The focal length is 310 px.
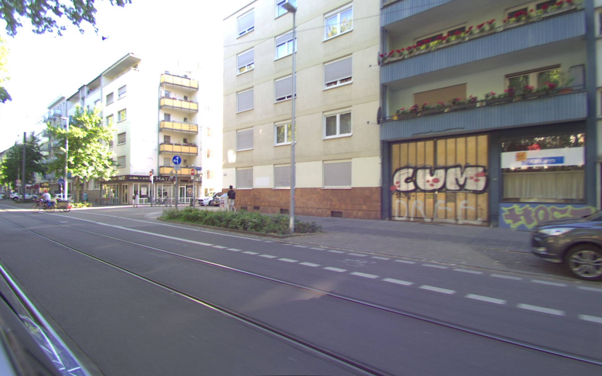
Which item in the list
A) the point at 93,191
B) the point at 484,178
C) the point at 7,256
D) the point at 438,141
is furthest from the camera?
the point at 93,191

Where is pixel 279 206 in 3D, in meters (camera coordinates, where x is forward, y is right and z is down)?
(20.07, -1.07, 1.19)

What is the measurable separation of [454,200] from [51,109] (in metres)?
74.2

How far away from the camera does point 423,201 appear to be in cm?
1426

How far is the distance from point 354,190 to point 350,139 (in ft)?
8.56

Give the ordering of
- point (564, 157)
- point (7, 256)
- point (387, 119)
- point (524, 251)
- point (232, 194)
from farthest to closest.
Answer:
1. point (232, 194)
2. point (387, 119)
3. point (564, 157)
4. point (524, 251)
5. point (7, 256)

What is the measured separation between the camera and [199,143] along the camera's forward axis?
40.1m

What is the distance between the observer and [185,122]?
41555mm

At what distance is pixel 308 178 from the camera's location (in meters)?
18.6

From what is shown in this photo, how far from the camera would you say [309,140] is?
18.6 metres

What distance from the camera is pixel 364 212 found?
16077mm

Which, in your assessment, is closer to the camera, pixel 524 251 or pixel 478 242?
pixel 524 251

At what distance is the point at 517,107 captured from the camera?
37.5 ft

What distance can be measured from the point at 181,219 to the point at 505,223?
49.4 feet

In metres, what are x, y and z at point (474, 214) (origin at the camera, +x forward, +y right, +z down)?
(12.91, 7.34, 1.10)

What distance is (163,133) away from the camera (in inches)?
1542

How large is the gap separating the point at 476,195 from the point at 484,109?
10.9ft

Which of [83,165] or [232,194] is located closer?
[232,194]

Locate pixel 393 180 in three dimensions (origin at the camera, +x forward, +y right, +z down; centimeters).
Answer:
(1516, 472, -29)

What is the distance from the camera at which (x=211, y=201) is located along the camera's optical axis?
35.5m

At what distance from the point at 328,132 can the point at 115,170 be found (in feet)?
105

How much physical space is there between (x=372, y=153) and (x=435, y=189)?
352cm

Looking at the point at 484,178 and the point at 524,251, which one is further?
the point at 484,178
